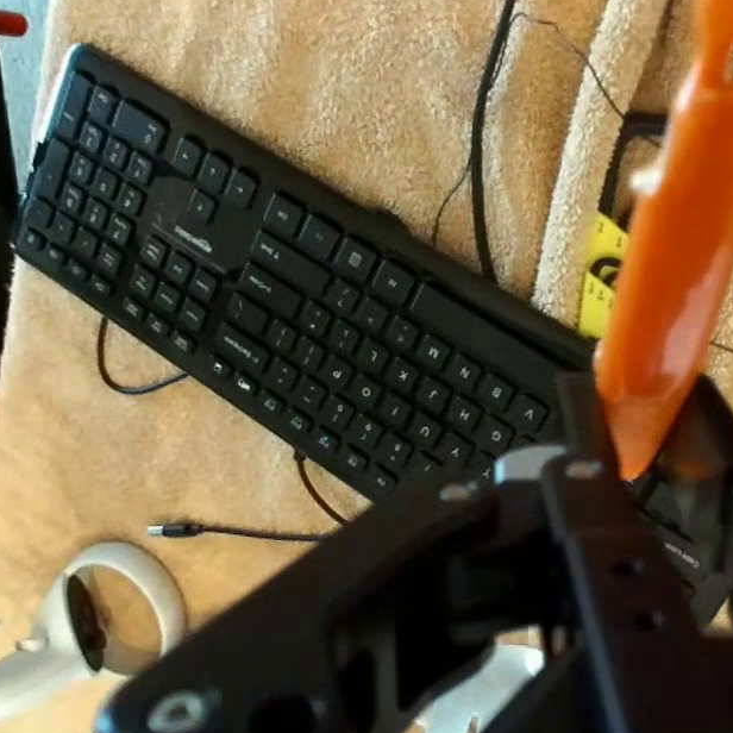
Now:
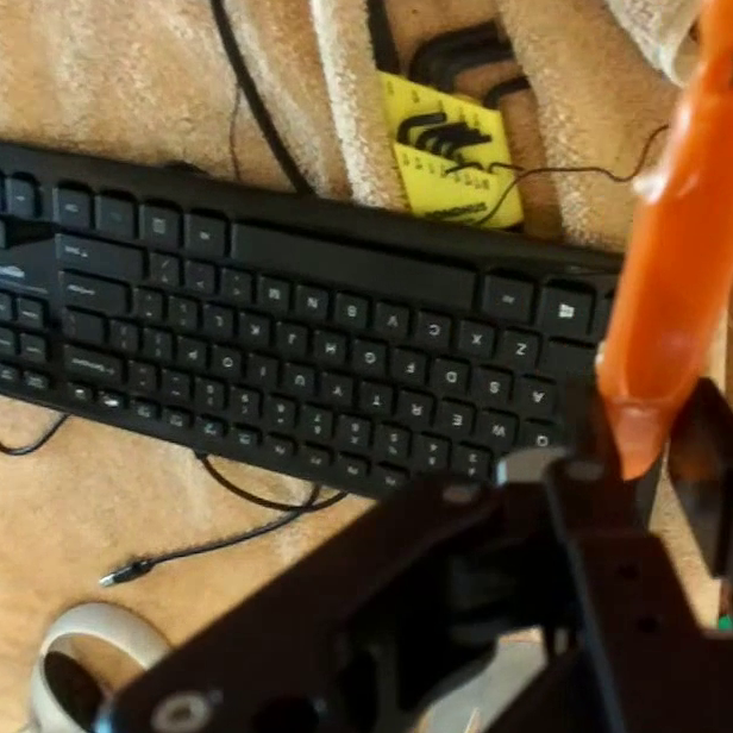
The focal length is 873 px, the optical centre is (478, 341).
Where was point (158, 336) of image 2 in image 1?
[312, 347]
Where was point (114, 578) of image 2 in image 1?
[162, 531]
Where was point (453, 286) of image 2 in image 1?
hidden
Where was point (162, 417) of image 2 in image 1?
[284, 414]
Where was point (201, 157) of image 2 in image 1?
[407, 214]
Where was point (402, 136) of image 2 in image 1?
[595, 268]
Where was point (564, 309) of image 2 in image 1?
hidden
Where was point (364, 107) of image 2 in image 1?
[577, 237]
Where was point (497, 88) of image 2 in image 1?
hidden
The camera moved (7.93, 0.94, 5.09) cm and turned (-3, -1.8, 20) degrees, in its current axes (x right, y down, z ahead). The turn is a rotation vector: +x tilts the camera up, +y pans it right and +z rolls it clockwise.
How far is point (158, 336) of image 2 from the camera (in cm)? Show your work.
Match in image 1: (312, 347)
Lens distortion: small
Corrected for the turn = (312, 347) rotated by (3, 1.8, -20) degrees = (344, 354)
Disparity in x = 344 - 158 = 186 px
Pixels from centre = 344 - 478 = -134 px
Depth = (focal length × move right - pixels from centre × move ahead) / disparity = (873 × 7.93 - (-134) × 5.09) / 186 = (6922.89 - (-682.06)) / 186 = 7604.95 / 186 = 40.9 cm
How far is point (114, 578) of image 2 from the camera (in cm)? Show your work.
Match in image 1: (162, 531)
Lens distortion: small
Corrected for the turn = (162, 531) rotated by (3, 1.8, -20) degrees = (270, 572)
Disparity in x = 270 - 114 = 156 px
Pixels from centre = 270 - 478 = -208 px
Depth = (focal length × move right - pixels from centre × move ahead) / disparity = (873 × 7.93 - (-208) × 5.09) / 156 = (6922.89 - (-1058.72)) / 156 = 7981.61 / 156 = 51.2 cm
